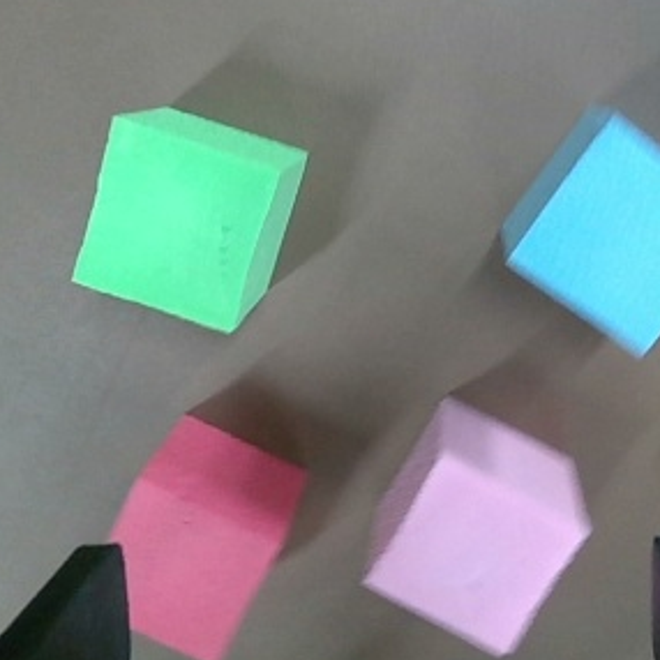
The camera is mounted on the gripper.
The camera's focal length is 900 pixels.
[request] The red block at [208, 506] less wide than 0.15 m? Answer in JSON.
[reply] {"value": true}
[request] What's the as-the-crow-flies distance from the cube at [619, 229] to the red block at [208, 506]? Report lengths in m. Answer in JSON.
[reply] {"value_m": 0.182}
